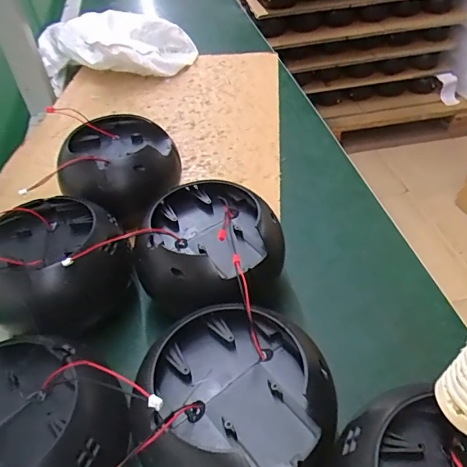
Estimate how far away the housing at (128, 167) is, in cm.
49.6
